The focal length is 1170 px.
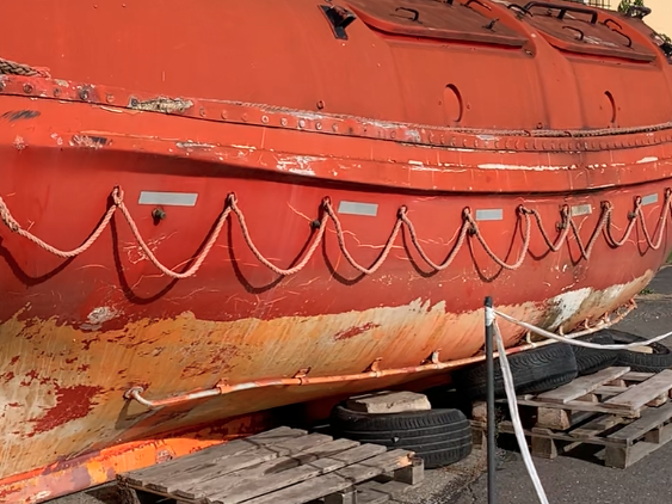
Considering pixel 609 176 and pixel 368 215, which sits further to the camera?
pixel 609 176

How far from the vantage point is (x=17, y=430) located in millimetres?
4219

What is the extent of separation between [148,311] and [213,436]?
119 centimetres

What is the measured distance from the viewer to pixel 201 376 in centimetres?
459

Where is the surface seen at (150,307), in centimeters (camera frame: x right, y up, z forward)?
(-67, -20, 420)

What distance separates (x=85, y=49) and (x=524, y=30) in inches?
114

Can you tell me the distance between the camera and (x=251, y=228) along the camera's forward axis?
430 centimetres

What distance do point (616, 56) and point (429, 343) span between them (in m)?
2.42

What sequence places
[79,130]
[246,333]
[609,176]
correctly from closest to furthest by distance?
[79,130]
[246,333]
[609,176]

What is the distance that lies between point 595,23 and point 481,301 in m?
2.61

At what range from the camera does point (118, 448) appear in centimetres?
479

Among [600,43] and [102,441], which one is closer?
[102,441]

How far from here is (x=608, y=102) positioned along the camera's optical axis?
264 inches

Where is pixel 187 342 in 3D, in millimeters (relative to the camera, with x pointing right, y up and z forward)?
(-559, -342, 4415)

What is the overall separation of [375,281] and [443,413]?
2.96 feet

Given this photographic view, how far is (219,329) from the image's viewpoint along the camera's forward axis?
447cm

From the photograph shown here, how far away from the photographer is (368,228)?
4782 millimetres

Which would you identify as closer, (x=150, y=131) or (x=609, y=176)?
(x=150, y=131)

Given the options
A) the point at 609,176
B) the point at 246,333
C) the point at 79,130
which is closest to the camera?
the point at 79,130

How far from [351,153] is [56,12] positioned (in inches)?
50.1

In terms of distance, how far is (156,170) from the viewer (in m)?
3.93

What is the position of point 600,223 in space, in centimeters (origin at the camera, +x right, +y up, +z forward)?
(136, 15, 636)

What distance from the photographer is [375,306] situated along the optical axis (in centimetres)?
504
